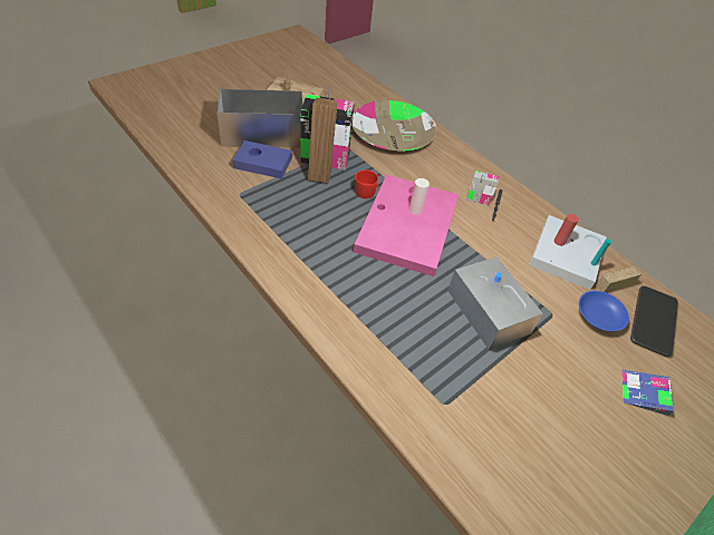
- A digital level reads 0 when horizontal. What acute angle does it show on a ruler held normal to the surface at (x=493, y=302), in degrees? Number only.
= 90
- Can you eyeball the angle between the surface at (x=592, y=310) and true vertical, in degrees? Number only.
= 89
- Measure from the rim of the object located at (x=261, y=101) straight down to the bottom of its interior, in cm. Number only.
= 8
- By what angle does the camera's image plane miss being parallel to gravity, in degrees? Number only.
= 49
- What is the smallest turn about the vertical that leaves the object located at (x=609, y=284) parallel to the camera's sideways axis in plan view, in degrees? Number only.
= 21
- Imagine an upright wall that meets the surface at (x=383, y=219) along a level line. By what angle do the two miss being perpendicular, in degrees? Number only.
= 0
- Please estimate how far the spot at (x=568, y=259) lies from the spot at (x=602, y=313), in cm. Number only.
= 12
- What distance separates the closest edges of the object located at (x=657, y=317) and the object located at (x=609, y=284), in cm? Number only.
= 1
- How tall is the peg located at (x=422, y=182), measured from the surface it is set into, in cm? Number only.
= 7
